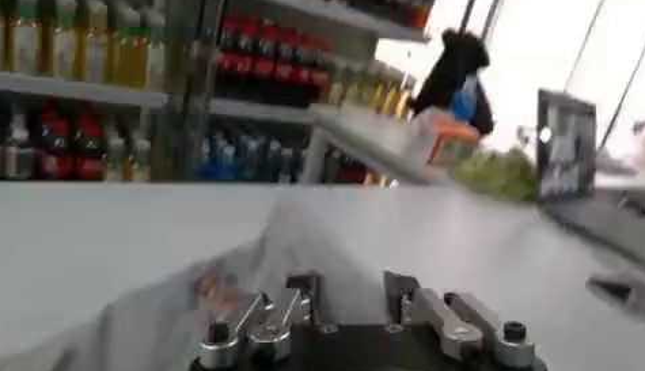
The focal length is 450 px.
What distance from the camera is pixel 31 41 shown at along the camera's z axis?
103.3 centimetres

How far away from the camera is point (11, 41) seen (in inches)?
40.04

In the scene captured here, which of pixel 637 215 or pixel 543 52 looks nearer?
pixel 637 215

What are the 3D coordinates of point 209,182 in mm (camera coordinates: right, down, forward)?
(-353, -9, 1406)

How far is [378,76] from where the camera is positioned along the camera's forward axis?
65.39 inches

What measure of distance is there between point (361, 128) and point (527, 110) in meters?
2.378

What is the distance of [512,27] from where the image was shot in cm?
278.6

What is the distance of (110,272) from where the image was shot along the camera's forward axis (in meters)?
0.364

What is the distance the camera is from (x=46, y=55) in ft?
3.511

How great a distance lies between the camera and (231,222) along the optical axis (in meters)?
0.502

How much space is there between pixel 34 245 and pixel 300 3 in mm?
1190

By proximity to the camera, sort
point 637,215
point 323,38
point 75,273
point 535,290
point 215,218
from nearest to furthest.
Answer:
point 75,273
point 215,218
point 535,290
point 637,215
point 323,38

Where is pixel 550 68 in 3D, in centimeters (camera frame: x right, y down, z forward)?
(161.2, -82.7, 312.2)

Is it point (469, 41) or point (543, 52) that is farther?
point (543, 52)

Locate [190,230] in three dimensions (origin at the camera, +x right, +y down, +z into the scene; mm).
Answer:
(-135, 46, 463)

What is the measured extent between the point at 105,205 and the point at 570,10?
341.2 cm

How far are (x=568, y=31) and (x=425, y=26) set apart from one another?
1.942 meters

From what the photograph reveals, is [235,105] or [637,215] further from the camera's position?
[235,105]

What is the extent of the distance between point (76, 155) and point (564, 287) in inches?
45.12

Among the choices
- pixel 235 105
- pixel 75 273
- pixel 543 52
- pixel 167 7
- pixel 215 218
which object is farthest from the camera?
pixel 543 52

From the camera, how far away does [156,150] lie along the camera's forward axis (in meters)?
1.309

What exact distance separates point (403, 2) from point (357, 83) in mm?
345

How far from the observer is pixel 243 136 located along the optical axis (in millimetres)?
1504
